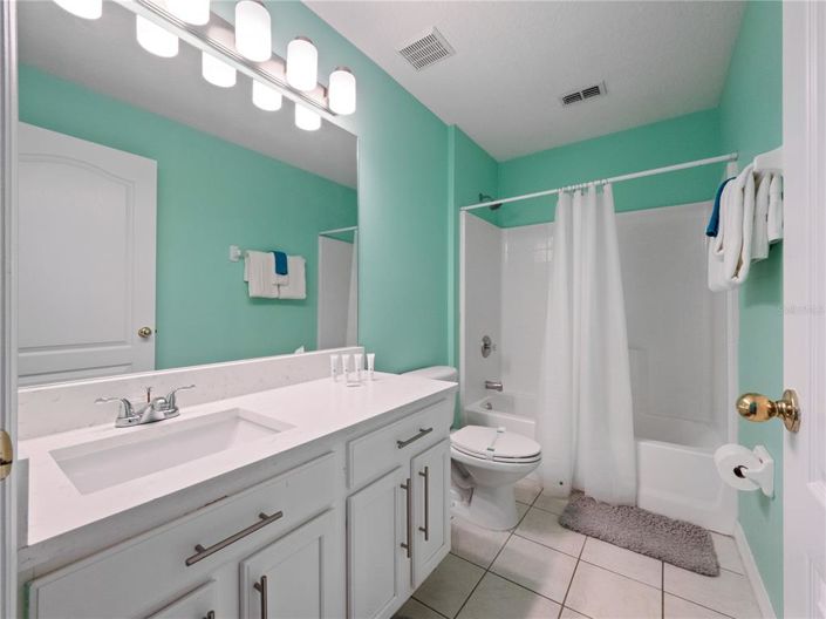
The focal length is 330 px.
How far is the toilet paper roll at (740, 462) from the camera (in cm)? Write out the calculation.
Edge pixels: (736, 444), (736, 490)
Physical size ≈ 16.9 cm
Apparent size = 490 − 444 = 46 px
Distance from the camera = focal length × physical size / apparent size = 330 × 16.9 / 46 = 121.2 cm
